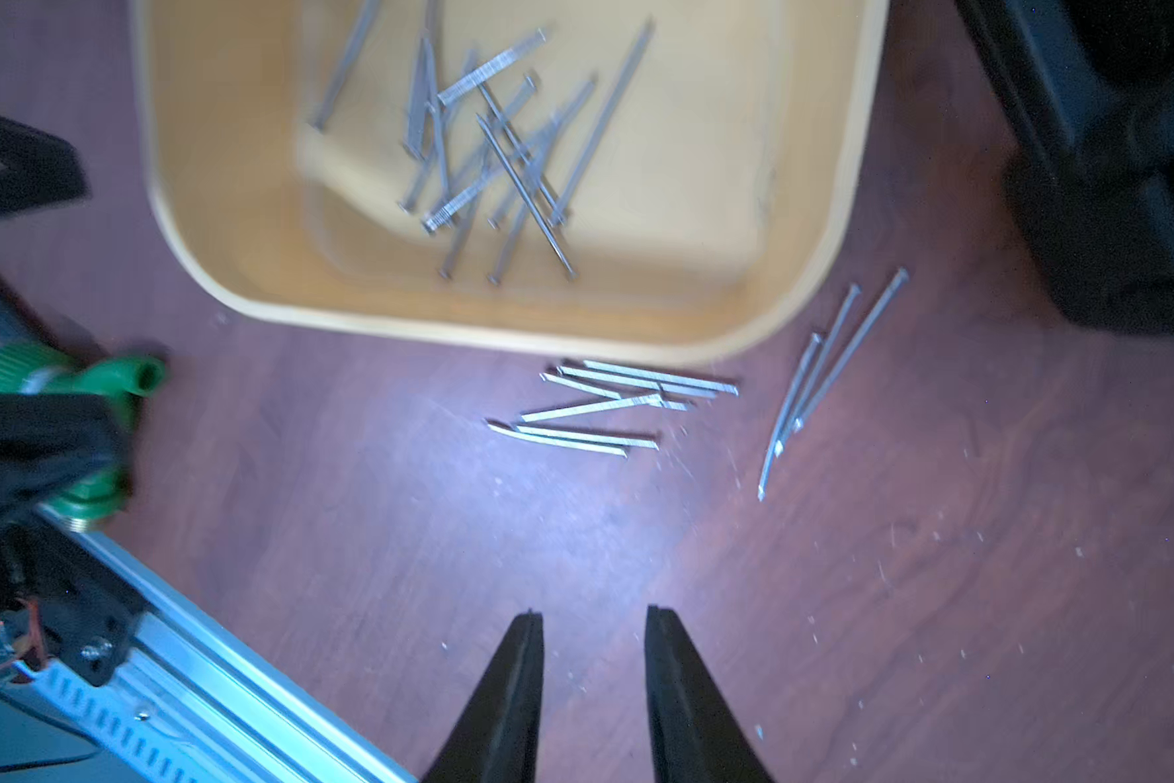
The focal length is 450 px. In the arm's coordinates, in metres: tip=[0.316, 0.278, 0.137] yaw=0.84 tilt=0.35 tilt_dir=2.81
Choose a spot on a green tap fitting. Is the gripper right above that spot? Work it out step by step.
Green tap fitting: at (97, 494)
Where the gripper would land: (637, 456)
Gap right in the image: about -0.312 m
Gap up in the image: about -0.034 m
Image right, in the arm's axes = (cos(yaw), sin(yaw)) = (cos(0.84), sin(0.84)) = (0.667, 0.745)
Image up, in the arm's axes = (-sin(yaw), cos(yaw)) = (-0.745, 0.667)
Move = gap right * image right + gap up * image up = -0.312 * (0.667, 0.745) + (-0.034) * (-0.745, 0.667) = (-0.183, -0.255) m
New position = tip + move = (0.316, 0.278) + (-0.183, -0.255) = (0.133, 0.023) m
Length of the move = sqrt((-0.183)^2 + (-0.255)^2) = 0.314 m
Lined up (within 0.02 m)? 0.314 >= 0.02, so no
